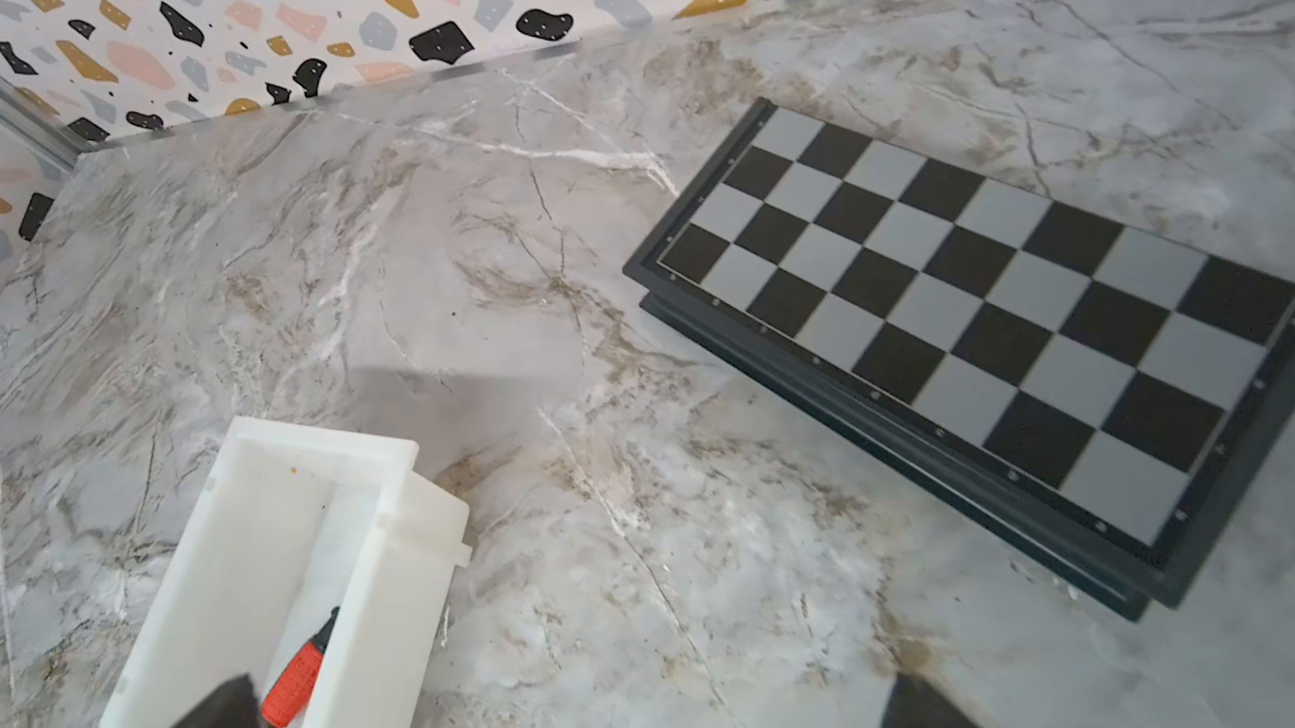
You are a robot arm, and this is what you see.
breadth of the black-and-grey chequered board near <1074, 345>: 11.2 centimetres.
